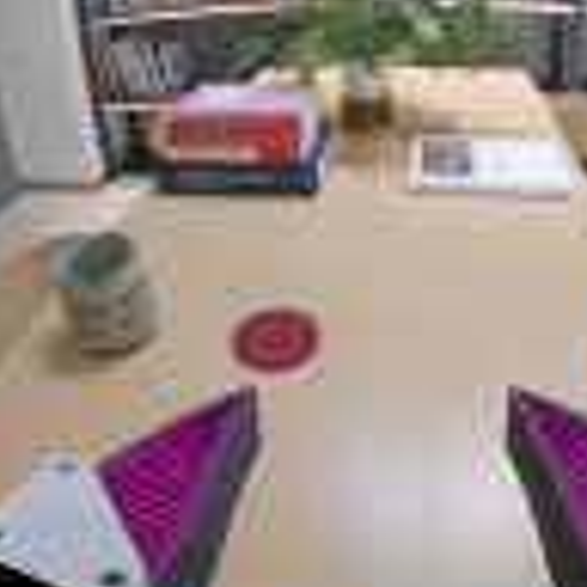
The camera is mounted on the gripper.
(1) Determine the distance from pixel (x=547, y=223) to pixel (x=149, y=51). [cm] Leave out the unit.
Solution: 217.5
(2) Can you see a wooden table? (yes/no)
Solution: Yes.
(3) Tell me how far into the scene pixel (x=94, y=388) sits, measured from the camera. [cm] Leave out the unit.
Solution: 49.3
(4) Point to a small dark red round coaster, then give the depth in cm.
Solution: (x=278, y=339), 52.5 cm
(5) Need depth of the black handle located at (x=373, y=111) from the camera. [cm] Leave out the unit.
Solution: Not in the image.
(6) Find a potted plant and give the pixel.
Solution: (x=369, y=3)
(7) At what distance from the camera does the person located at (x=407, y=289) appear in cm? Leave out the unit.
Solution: Not found.
